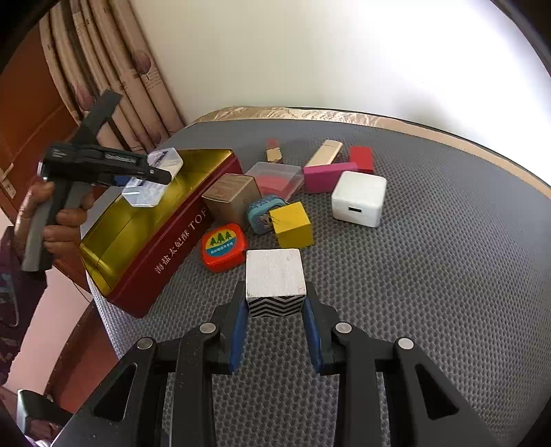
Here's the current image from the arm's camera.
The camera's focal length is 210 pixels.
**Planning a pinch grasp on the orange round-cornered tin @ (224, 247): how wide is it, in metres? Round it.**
0.05 metres

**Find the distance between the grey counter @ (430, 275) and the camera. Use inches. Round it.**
6 inches

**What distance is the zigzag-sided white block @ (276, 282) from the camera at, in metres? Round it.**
0.10 metres

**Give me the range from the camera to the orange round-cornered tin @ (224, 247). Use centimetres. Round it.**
21 centimetres

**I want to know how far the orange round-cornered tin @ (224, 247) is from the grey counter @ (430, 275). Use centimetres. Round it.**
20 centimetres

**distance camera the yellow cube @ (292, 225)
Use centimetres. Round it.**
18 centimetres

